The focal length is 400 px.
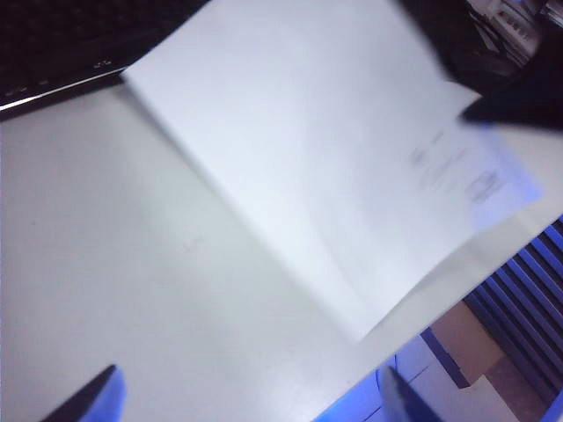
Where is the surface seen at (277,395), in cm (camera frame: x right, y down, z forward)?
(-0.8, 12.2, 26.6)

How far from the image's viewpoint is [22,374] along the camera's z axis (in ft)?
0.765

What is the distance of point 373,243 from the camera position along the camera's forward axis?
355 millimetres

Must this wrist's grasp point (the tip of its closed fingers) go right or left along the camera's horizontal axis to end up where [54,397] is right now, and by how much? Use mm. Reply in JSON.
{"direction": "left", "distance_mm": 127}

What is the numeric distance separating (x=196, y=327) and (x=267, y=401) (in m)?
0.068

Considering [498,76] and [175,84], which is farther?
[498,76]

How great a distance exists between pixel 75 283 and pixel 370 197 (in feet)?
0.804

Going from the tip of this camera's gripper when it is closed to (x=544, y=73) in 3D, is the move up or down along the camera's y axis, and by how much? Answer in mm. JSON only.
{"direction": "up", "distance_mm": 126}

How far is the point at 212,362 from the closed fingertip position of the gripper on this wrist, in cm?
18.6

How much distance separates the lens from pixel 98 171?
316 mm

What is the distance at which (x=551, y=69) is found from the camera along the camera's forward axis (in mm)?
248

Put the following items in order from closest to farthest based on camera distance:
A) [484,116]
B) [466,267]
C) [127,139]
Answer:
[484,116]
[127,139]
[466,267]

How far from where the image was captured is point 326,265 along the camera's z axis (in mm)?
330

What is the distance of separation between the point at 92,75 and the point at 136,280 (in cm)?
18.6

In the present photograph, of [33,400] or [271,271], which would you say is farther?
[271,271]

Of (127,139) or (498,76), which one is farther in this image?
(498,76)

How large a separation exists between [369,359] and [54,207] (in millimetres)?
256

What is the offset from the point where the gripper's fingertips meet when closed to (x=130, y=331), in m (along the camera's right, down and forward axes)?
(-0.094, 0.040, 0.167)

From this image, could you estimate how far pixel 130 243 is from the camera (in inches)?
11.52

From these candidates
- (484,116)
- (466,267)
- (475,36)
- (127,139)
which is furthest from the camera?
(475,36)

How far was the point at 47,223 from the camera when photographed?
283mm

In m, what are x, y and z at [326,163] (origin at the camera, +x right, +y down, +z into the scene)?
(0.035, -0.045, 0.366)

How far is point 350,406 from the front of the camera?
0.275 metres

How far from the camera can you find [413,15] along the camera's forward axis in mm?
596

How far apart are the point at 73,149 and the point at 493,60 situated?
50.4 cm

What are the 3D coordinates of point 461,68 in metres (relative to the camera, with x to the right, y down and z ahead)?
(0.224, -0.187, 0.522)

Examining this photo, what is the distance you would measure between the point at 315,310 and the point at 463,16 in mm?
572
